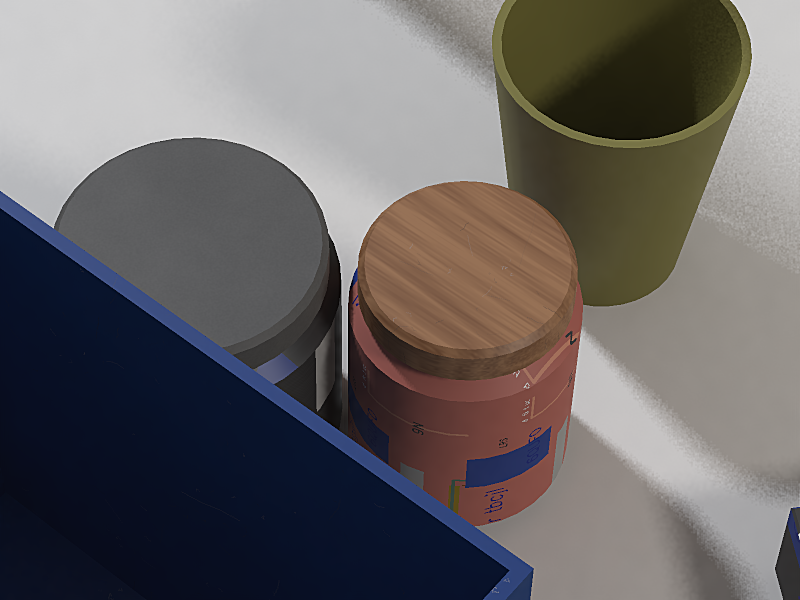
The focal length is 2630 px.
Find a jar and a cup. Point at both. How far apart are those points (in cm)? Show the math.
Jar: pixel (465, 346), depth ~ 75.3 cm
Cup: pixel (618, 96), depth ~ 88.1 cm
Offset in the image plane ~ 9.8 cm
Depth offset = 88.1 - 75.3 = 12.8 cm
Distance = sqrt(offset in the image plane**2 + depth offset**2) = sqrt(9.8**2 + 12.8**2) = 16.1 cm
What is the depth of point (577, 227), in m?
0.839
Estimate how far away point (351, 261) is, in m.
0.891
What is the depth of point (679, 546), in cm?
82.8
